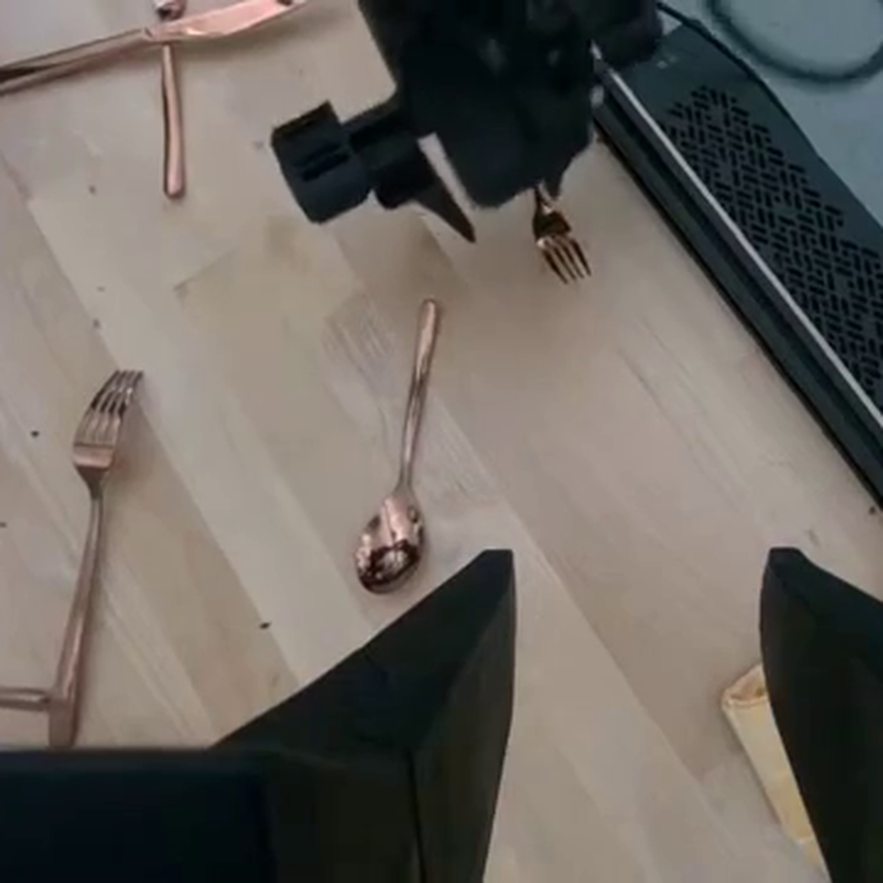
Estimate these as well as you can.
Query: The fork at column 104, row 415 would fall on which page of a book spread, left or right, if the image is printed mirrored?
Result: right
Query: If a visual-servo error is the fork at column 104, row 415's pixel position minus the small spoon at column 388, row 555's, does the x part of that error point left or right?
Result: left
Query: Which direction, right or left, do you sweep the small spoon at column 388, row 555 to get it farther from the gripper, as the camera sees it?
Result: left
